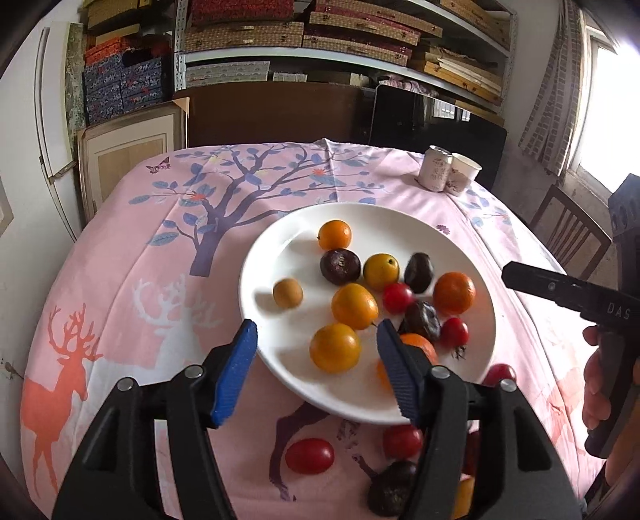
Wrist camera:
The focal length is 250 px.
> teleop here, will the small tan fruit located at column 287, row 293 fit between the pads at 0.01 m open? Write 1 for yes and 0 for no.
0
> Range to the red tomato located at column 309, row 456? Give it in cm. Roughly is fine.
The camera is 12 cm from the red tomato located at column 309, row 456.
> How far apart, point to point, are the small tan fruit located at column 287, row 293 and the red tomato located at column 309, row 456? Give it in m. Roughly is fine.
About 0.13 m, straight-line.
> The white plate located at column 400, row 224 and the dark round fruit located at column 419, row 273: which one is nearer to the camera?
It looks like the dark round fruit is nearer.
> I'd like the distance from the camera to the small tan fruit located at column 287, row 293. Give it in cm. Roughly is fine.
The depth is 20 cm.
